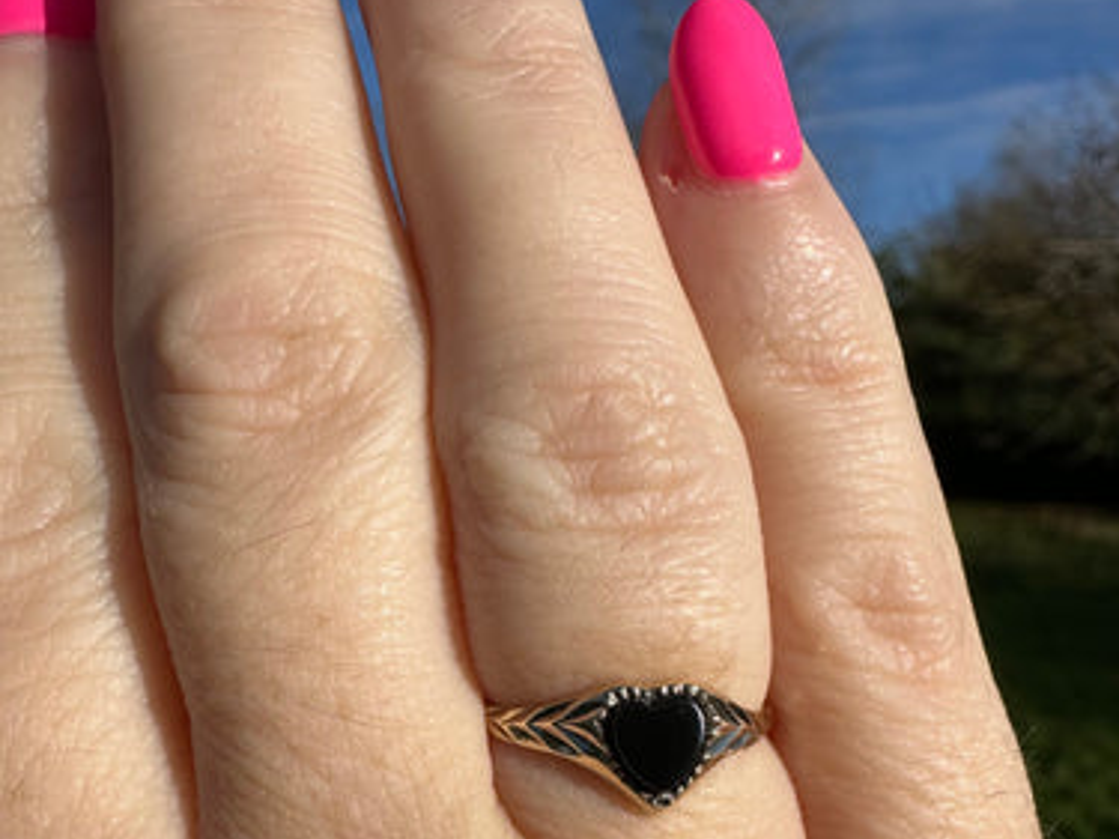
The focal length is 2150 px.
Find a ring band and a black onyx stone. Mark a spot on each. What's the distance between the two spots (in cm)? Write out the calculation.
Ring band: pixel (637, 735), depth ≈ 13.4 cm
Black onyx stone: pixel (657, 741), depth ≈ 13.4 cm
Gap across the image ≈ 0.1 cm
Depth gap = 13.4 - 13.4 = 0.0 cm
Total distance = √(gap across the image² + depth gap²) = √(0.1² + 0.0²) = 0.1 cm
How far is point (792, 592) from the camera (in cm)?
14.6
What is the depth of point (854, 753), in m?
0.14
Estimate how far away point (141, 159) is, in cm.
13.8
